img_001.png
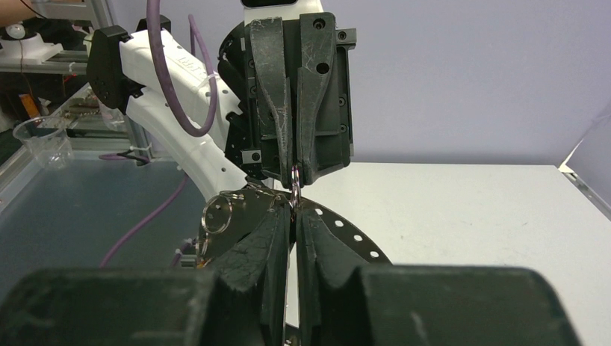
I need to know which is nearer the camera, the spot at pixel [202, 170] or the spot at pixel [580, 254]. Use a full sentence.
Of the spot at pixel [580, 254] and the spot at pixel [202, 170], the one nearer the lens is the spot at pixel [202, 170].
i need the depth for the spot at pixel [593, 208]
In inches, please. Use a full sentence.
Relative to the camera, the spot at pixel [593, 208] sits at a depth of 28.2 inches.
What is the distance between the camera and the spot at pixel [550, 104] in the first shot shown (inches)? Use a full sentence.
The range from the camera to the spot at pixel [550, 104] in the first shot shown is 28.6 inches.
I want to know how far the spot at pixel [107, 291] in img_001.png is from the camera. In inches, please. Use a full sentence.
The spot at pixel [107, 291] in img_001.png lies at roughly 1.2 inches from the camera.
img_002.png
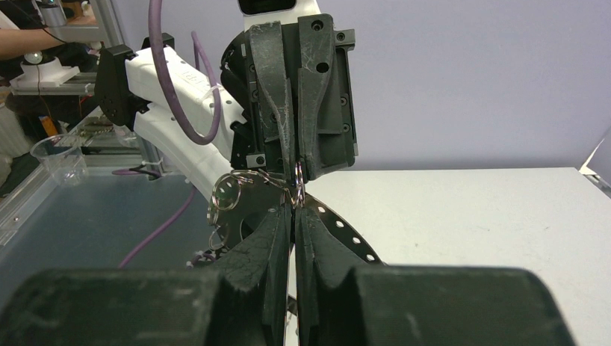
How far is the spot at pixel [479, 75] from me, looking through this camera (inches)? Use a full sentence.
From where the picture was taken, the spot at pixel [479, 75] is about 25.8 inches away.
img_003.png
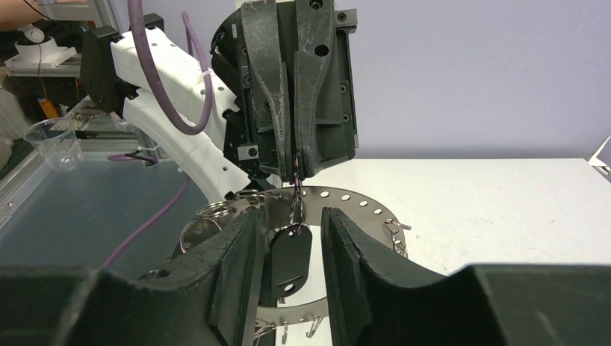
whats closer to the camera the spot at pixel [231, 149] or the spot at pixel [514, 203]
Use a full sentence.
Of the spot at pixel [514, 203] and the spot at pixel [231, 149], the one nearer the lens is the spot at pixel [231, 149].
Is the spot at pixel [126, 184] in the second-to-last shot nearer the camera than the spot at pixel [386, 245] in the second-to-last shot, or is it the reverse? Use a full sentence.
Of the spot at pixel [126, 184] in the second-to-last shot and the spot at pixel [386, 245] in the second-to-last shot, the lower depth value goes to the spot at pixel [386, 245] in the second-to-last shot.
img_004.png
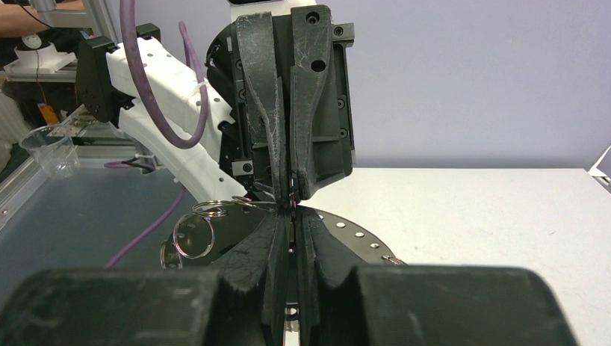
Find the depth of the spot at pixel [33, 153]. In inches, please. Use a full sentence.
From where the picture was taken, the spot at pixel [33, 153] is about 25.0 inches away.
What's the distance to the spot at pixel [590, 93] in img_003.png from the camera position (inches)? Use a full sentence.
The camera sees the spot at pixel [590, 93] in img_003.png at a depth of 26.7 inches.
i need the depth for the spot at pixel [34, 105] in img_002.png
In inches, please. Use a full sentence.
Judging by eye, the spot at pixel [34, 105] in img_002.png is 48.9 inches from the camera.
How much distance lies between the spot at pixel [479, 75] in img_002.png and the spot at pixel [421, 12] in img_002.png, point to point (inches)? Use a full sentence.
Between the spot at pixel [479, 75] in img_002.png and the spot at pixel [421, 12] in img_002.png, the distance is 7.4 inches.
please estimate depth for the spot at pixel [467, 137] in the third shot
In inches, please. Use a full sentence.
Looking through the camera, the spot at pixel [467, 137] in the third shot is about 29.2 inches away.
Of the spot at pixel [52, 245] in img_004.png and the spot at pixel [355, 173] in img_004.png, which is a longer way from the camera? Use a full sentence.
Of the spot at pixel [52, 245] in img_004.png and the spot at pixel [355, 173] in img_004.png, the one sitting further away is the spot at pixel [355, 173] in img_004.png.
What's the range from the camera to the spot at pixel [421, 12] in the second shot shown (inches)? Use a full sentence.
The spot at pixel [421, 12] in the second shot shown has a depth from the camera of 22.7 inches.
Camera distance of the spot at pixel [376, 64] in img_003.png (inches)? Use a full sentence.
Along the camera's viewing axis, the spot at pixel [376, 64] in img_003.png is 24.5 inches out.
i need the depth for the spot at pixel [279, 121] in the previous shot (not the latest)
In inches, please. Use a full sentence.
The distance from the camera to the spot at pixel [279, 121] in the previous shot (not the latest) is 5.8 inches.
